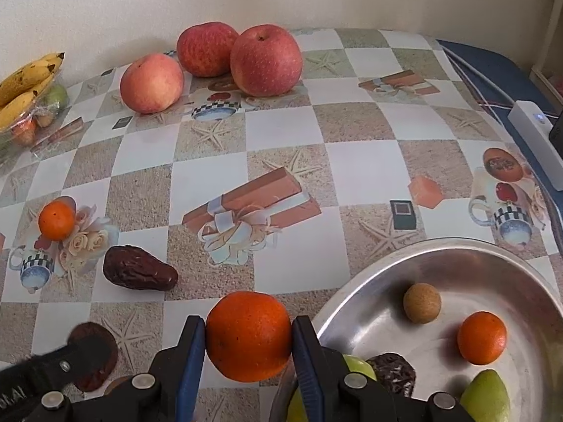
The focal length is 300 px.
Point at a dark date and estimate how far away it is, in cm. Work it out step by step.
Location: (129, 266)
Endpoints: (135, 289), (146, 251)
Apparent size = sqrt((146 - 135)^2 + (289 - 251)^2) = 40 px
Actual size ≈ 2.8 cm
Distance from the camera = focal length * actual size / apparent size = 300 * 2.8 / 40 = 21.0 cm
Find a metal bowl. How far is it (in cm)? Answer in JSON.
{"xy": [475, 276], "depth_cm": 16.5}
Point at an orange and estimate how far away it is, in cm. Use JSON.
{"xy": [247, 329], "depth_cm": 11.1}
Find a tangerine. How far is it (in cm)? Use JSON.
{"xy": [58, 217], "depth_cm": 23.4}
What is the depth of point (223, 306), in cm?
12.0
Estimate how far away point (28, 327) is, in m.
0.22
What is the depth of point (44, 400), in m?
0.06
